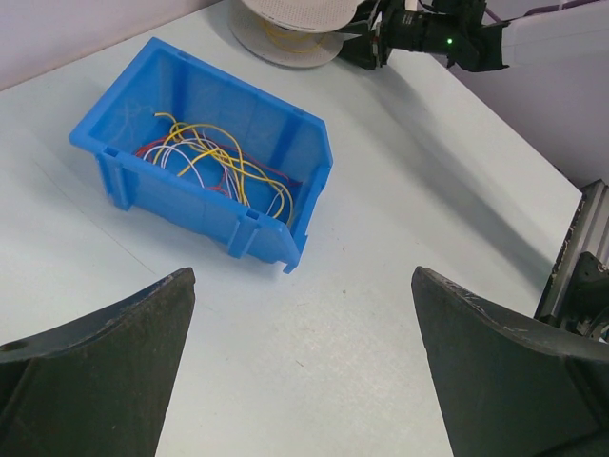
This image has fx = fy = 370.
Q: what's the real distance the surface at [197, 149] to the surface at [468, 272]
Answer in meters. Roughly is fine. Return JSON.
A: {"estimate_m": 0.42}
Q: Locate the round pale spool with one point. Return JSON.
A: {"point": [286, 23]}
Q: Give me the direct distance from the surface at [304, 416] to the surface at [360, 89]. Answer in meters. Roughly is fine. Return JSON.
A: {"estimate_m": 0.50}
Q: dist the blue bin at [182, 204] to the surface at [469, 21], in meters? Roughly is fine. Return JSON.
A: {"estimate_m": 0.47}
